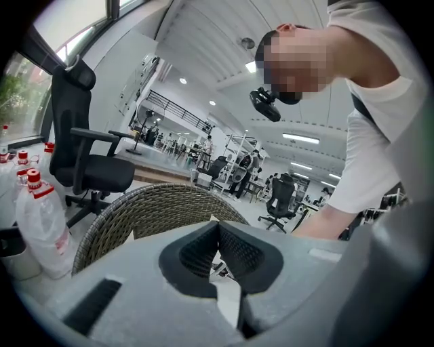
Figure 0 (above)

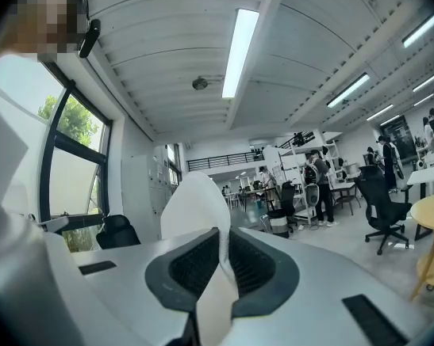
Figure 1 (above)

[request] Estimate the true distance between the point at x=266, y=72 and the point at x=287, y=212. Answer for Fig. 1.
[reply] 2.85 m
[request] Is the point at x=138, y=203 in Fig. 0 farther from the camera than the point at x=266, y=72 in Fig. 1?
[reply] no
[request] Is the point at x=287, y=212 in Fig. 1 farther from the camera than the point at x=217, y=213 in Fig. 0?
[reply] yes
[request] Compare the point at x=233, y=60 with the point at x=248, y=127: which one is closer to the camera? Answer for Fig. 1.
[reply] the point at x=233, y=60
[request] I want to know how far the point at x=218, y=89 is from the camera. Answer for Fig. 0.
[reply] 2.37 m
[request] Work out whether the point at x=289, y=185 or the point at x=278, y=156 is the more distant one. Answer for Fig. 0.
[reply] the point at x=278, y=156
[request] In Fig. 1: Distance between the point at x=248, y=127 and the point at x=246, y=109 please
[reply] 0.64 m
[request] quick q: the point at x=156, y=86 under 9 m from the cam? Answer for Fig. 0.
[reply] yes
